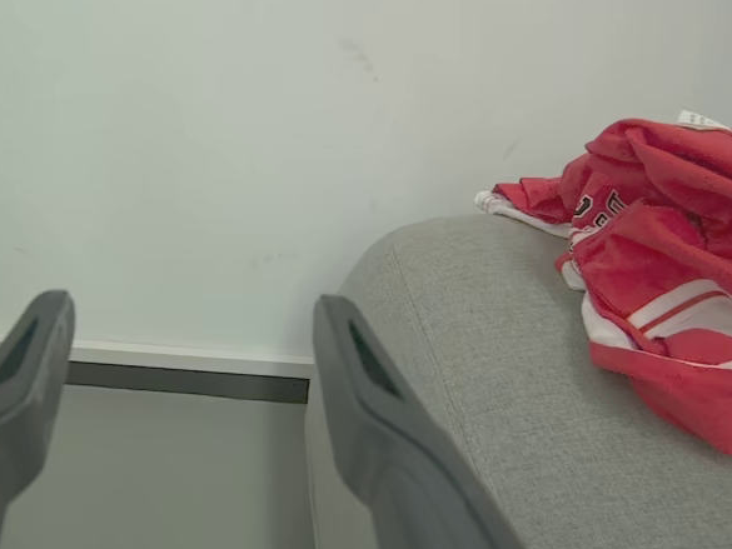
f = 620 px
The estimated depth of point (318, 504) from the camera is 0.490 m.
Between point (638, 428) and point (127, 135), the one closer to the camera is point (638, 428).
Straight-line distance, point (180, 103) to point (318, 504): 0.391 m.
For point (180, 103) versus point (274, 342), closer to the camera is point (180, 103).
